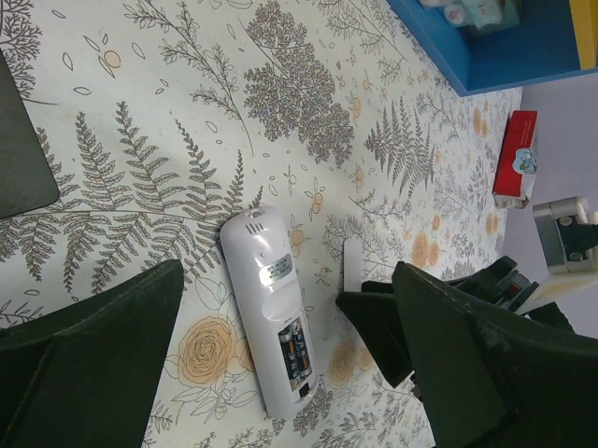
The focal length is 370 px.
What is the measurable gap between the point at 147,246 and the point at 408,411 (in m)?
0.38

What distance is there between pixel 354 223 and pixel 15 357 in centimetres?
27.7

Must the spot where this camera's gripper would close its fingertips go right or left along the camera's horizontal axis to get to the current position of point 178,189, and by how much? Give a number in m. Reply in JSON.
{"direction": "left", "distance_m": 0.058}

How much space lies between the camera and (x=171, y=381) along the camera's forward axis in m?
0.20

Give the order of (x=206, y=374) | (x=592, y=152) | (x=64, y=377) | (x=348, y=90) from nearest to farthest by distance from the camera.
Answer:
(x=64, y=377) < (x=206, y=374) < (x=348, y=90) < (x=592, y=152)

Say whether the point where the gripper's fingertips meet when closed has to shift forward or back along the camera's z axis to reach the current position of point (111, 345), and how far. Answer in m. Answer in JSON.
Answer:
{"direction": "back", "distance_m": 0.057}

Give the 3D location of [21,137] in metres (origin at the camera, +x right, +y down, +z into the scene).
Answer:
(-0.099, -0.033, 0.132)

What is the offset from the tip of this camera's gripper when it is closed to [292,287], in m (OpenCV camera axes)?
(0.002, 0.020, 0.082)

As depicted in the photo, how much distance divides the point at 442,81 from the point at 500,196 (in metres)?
0.28

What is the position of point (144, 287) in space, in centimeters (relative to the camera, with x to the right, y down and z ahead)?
(-4.6, 1.9, 11.3)

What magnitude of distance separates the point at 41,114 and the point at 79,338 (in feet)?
0.37

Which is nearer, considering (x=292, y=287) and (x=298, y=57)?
(x=292, y=287)

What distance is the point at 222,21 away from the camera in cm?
20.8

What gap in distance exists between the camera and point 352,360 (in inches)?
12.88

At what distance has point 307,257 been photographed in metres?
0.27

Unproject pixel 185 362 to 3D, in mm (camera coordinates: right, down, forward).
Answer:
(-59, 75, 201)

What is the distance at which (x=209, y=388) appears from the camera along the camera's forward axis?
0.702 ft

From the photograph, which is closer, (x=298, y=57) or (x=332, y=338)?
(x=298, y=57)

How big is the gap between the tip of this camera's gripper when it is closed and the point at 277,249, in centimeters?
6.9

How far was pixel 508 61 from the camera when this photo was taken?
1.467ft

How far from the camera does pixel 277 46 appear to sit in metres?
0.24

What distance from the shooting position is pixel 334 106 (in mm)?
288

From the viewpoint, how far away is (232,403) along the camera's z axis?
227 mm

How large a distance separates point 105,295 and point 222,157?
0.12m

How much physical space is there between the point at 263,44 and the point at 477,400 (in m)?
0.22

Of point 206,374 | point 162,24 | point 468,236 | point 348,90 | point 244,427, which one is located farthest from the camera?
point 468,236
